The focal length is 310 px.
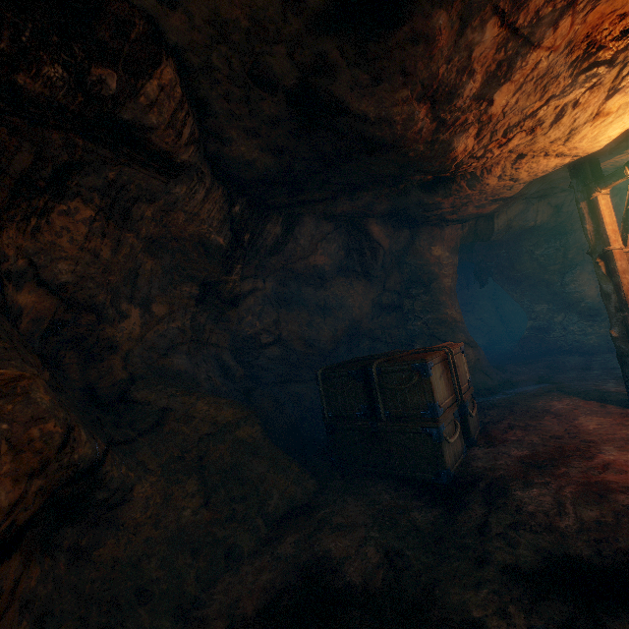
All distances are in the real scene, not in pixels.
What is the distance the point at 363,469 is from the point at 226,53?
5753 mm

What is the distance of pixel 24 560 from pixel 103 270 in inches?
113

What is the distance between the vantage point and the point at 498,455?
4746mm

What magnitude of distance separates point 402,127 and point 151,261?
13.5 ft

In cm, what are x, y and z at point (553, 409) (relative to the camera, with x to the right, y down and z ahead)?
(485, 192, 638)

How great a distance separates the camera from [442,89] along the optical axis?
11.5 ft

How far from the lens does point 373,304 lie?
9750mm

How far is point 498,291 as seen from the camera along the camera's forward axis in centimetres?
2000

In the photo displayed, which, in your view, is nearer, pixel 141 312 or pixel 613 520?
pixel 613 520

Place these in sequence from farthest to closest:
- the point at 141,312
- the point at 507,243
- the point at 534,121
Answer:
the point at 507,243, the point at 141,312, the point at 534,121

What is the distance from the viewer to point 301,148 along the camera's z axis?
467 cm

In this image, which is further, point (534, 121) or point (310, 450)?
point (310, 450)

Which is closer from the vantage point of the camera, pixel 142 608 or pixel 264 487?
pixel 142 608

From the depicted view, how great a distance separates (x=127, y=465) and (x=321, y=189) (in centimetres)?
545

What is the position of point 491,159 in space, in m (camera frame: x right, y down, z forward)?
(2.67, -2.33, 4.74)

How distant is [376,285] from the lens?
9758 mm

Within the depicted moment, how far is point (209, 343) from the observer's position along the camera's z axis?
21.5 ft

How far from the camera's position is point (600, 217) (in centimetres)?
576

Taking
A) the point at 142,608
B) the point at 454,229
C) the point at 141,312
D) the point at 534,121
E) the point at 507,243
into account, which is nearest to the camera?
the point at 142,608

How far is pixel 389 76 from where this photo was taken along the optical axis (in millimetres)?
3363

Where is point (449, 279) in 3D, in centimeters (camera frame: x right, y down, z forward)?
(410, -106, 953)

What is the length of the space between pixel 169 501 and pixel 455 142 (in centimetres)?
574

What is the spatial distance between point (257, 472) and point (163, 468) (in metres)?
1.27
